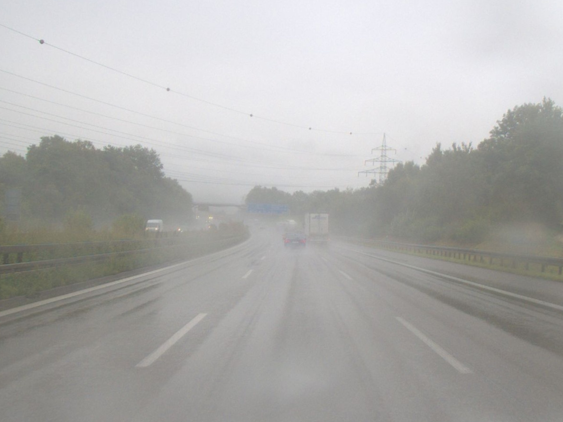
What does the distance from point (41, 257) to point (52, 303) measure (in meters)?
4.49

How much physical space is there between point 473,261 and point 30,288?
2657cm

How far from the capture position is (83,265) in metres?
23.7

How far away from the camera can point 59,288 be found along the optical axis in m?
20.4

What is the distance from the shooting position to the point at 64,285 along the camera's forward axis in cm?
2112

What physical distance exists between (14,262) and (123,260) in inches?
376

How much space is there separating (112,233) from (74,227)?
5512mm

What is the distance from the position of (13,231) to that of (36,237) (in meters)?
0.72

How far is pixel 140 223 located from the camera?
42.6 metres

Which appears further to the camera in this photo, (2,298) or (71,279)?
(71,279)

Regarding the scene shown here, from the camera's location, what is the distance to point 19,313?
583 inches

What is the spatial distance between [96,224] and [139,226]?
9610 mm

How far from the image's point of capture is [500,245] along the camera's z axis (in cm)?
3680

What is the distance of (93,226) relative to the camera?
32139mm

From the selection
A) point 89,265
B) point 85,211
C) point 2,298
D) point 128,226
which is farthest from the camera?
point 128,226

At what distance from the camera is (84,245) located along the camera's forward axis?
965 inches

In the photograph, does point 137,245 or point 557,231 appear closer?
point 557,231

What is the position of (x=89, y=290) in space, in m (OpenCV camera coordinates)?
(-4.93, 1.96, 19.93)

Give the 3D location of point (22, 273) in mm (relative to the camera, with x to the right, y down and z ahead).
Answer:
(-6035, 1402, 18167)

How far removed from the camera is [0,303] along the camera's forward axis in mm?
16130

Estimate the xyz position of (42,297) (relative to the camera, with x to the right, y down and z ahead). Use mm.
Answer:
(-5747, 1989, 18743)

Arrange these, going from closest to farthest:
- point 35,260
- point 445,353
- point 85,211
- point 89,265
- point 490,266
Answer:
point 445,353, point 35,260, point 89,265, point 85,211, point 490,266

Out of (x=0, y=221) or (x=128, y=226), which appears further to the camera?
(x=128, y=226)
